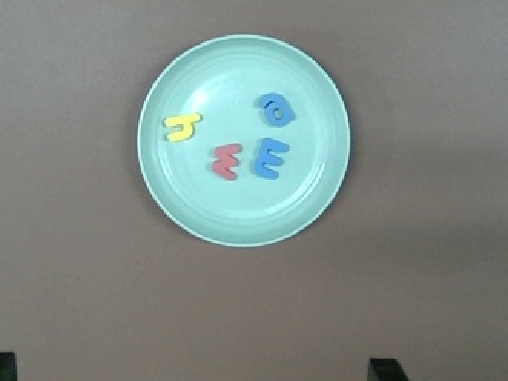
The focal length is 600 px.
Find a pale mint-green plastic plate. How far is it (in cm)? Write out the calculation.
Position in the image: (220, 79)
Edges: (169, 65), (318, 215)
Size in the image = √((318 - 169)² + (215 - 65)²) = 211 px
Physical size ≈ 20.1 cm
Depth = focal length × physical size / size in the image = 600 × 20.1 / 211 = 57.2 cm
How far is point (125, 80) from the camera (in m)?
0.582
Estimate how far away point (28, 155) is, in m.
0.593
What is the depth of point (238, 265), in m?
0.602
